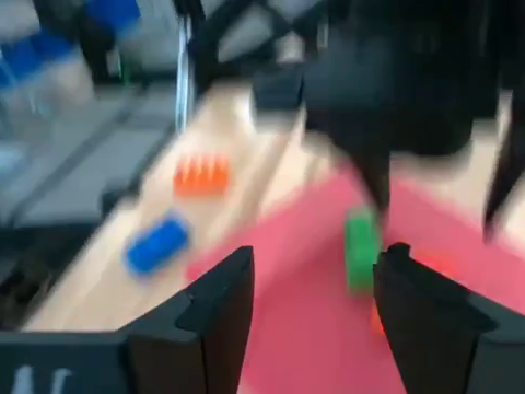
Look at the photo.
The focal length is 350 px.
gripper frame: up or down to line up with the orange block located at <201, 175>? Down.
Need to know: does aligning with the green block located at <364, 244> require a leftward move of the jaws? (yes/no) No.
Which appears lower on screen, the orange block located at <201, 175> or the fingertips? The fingertips.
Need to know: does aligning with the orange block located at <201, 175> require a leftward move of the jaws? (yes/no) Yes.
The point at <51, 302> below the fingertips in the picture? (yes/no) Yes.
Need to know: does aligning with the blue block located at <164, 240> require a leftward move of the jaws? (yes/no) Yes.
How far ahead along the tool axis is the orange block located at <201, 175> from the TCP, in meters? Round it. 0.31 m.
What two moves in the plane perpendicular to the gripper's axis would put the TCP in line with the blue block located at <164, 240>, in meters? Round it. 0.13 m to the left, 0.11 m down.
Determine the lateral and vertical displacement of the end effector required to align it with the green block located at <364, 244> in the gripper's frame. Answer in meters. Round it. 0.06 m to the right, 0.08 m down.
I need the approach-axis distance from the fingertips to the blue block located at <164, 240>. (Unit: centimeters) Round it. 22 cm.
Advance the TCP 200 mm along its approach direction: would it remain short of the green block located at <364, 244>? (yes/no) No.
